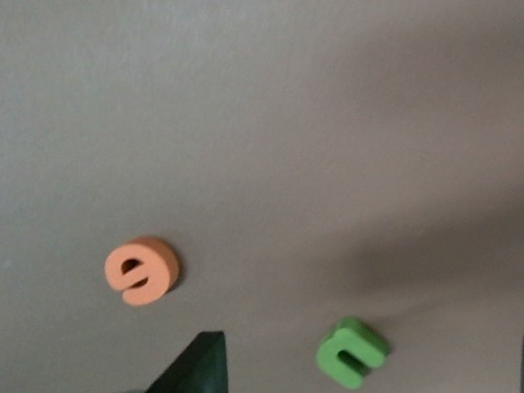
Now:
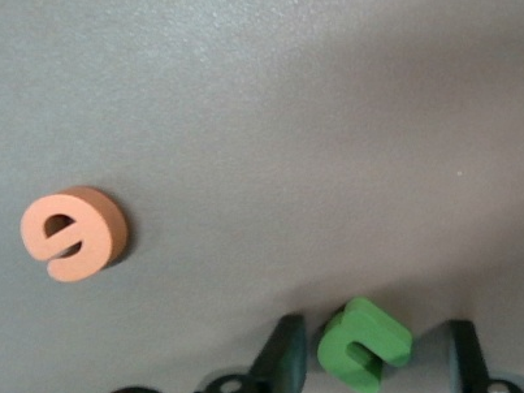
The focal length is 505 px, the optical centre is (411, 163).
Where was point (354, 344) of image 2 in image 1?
[342, 352]
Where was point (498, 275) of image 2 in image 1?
[448, 303]
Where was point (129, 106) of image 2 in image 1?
[183, 182]
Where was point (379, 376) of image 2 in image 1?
[362, 374]
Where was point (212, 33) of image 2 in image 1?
[244, 134]
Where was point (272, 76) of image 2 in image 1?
[286, 164]
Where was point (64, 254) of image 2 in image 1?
[135, 286]
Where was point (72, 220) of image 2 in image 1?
[141, 262]
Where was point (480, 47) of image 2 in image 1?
[434, 147]
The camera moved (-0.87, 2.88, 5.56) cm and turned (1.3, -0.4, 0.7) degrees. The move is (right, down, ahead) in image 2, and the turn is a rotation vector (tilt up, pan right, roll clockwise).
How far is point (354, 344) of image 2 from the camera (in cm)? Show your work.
Match in image 1: (342, 352)
Lens distortion: small
With the camera's turn undone = (342, 352) rotated by (-1.3, 0.4, -0.7) degrees = (347, 366)
Parallax in y = 366 - 344 = 22 px
Pixels from centre = 366 - 163 = 203 px
Depth = (focal length * move down - pixels from centre * move ahead) / parallax = (505 * 2.88 - 203 * 5.56) / 22 = (1454.4 - 1128.68) / 22 = 325.72 / 22 = 14.8 cm
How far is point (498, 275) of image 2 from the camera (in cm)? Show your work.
Match in image 1: (448, 303)
Lens distortion: small
With the camera's turn undone = (448, 303) rotated by (-1.3, 0.4, -0.7) degrees = (454, 315)
Parallax in x = 454 - 498 = -44 px
Pixels from centre = 454 - 411 = 43 px
Depth = (focal length * move right - pixels from centre * move ahead) / parallax = (505 * (-0.87) - 43 * 5.56) / (-44) = (-439.35 - 239.08) / (-44) = -678.43 / (-44) = 15.4 cm
